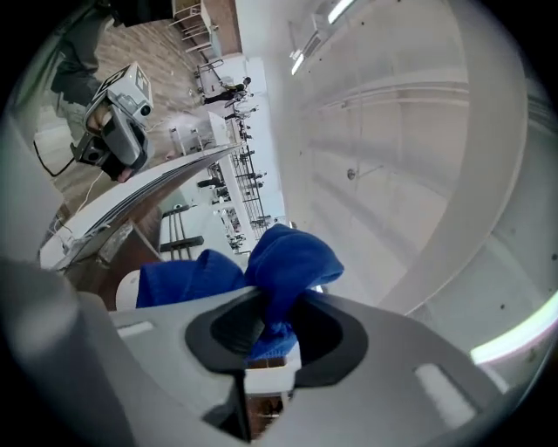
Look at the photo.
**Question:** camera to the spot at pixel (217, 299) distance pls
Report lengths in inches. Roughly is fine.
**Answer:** 3 inches

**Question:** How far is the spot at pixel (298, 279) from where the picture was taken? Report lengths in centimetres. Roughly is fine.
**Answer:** 9 centimetres

